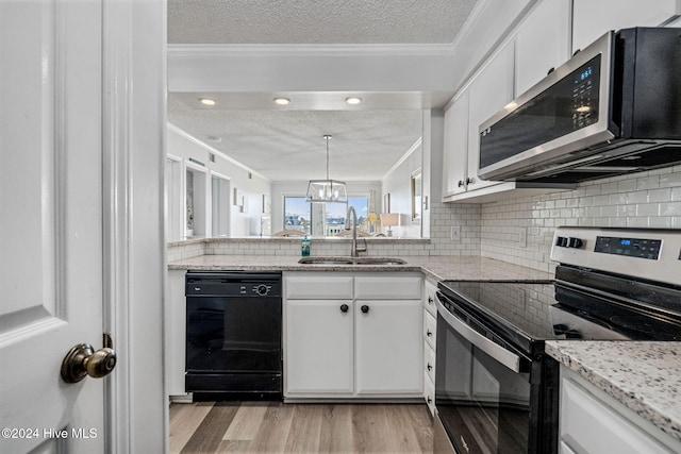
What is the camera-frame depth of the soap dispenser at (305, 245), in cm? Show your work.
Edges: (305, 234), (305, 257)
Actual span parallel to the image plane ≈ 17.8 cm
Apparent span = 257 - 234 = 23 px
Focal length ≈ 340 px
Distance from the camera = focal length × actual span / apparent span = 340 × 17.8 / 23 = 263.1 cm
